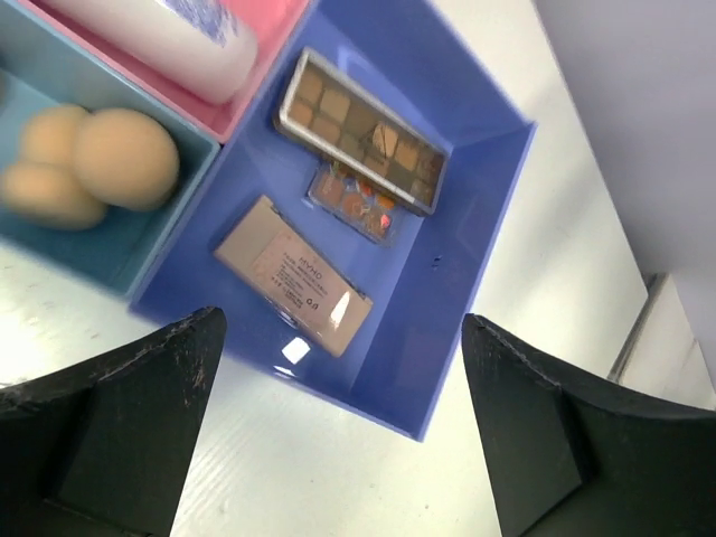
<question>State whether the fingertips appear to the right or left of the white bottle in the image.</question>
<answer>right</answer>
<question>Would the brown-gold palette @ x=327, y=111 require a move to the left to line up with the stationary gripper? (Y/N)</question>
<answer>N</answer>
<question>Is it more than 30cm in a straight line from the gripper's fingertips to the multicolour glitter palette @ x=349, y=198? (Y/N)</question>
<answer>N</answer>
<question>Is the white bottle farther from the camera or closer to it than the multicolour glitter palette @ x=349, y=198?</question>
<answer>closer</answer>
<question>Should the multicolour glitter palette @ x=349, y=198 go down or up in the frame in order to reach the white bottle?</question>
<answer>up</answer>
<question>Would a 37cm forward shift leave the gripper's fingertips short of the brown-gold palette @ x=327, y=111? (Y/N)</question>
<answer>N</answer>
